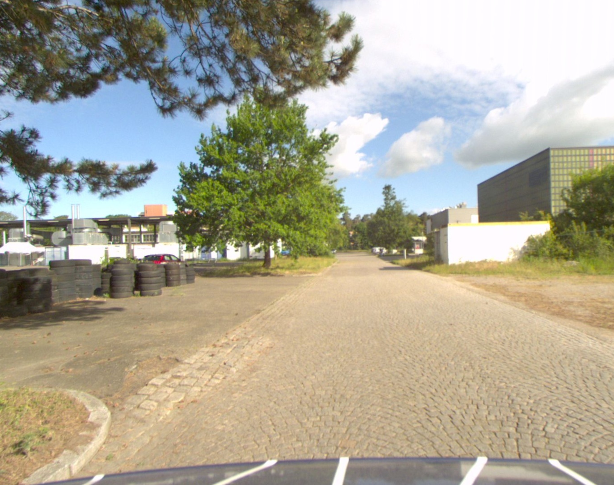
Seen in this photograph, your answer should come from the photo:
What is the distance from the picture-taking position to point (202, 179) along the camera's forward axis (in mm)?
24718

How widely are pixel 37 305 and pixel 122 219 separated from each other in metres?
61.5

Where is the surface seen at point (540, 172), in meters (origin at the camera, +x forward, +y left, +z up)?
(38.78, -23.45, 6.92)

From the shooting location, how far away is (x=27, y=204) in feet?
24.9

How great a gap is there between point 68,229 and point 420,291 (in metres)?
72.1

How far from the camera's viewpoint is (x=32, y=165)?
295 inches

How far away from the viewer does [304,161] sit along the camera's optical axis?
1137 inches

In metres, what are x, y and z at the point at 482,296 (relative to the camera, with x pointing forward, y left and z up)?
(11.65, -5.27, -1.60)

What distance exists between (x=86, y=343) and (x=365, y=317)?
5586mm

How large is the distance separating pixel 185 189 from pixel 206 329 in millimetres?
20406

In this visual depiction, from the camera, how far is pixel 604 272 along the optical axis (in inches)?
656

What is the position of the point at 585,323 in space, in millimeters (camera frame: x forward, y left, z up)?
(7367, -5405, -1558)

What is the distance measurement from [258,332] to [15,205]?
15.2ft

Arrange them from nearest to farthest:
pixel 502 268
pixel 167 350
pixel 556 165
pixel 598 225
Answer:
pixel 167 350
pixel 502 268
pixel 598 225
pixel 556 165

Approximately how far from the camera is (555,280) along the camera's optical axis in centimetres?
1467

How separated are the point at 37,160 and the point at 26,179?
1.68 feet

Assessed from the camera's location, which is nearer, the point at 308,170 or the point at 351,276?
the point at 351,276

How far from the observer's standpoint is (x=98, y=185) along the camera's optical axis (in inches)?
313

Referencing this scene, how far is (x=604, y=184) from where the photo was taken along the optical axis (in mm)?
23761

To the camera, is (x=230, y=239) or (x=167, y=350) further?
(x=230, y=239)

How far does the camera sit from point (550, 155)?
120 ft

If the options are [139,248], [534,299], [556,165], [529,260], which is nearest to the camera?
[534,299]

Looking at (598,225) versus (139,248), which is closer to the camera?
(598,225)
